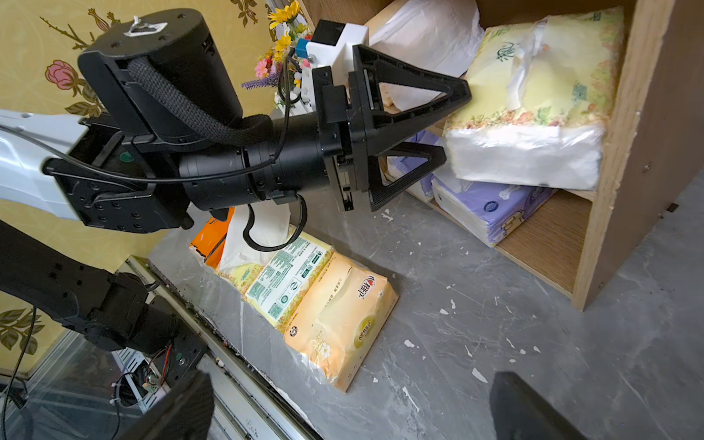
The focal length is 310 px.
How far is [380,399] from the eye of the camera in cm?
34.7

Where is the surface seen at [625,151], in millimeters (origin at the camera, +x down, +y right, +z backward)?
(-35, 147, -167)

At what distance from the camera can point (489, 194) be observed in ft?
1.115

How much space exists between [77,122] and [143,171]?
79mm

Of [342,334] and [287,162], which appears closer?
[287,162]

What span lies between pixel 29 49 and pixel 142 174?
0.607m

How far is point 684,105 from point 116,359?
0.754m

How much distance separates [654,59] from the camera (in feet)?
0.424

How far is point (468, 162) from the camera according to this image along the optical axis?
22.9 centimetres

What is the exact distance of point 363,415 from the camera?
34.5cm

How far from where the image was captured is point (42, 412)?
1.758 ft

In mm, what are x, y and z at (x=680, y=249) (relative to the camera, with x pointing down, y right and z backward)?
(27, 328, -314)

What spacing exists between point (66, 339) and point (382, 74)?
80.8 centimetres

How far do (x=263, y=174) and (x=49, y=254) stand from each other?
33.5cm

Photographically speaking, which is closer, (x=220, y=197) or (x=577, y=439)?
(x=577, y=439)

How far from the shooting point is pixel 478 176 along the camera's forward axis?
0.236 metres

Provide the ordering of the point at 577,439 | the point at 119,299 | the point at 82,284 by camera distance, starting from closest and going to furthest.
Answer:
the point at 577,439, the point at 82,284, the point at 119,299

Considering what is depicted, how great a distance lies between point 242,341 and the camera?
1.500 feet

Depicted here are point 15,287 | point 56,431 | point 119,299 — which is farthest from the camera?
point 56,431

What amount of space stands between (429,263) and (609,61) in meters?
0.272

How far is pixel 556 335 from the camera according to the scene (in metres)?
0.315

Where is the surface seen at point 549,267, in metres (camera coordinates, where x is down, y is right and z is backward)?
(0.047, 0.210, -0.332)

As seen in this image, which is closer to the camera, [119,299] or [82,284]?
[82,284]
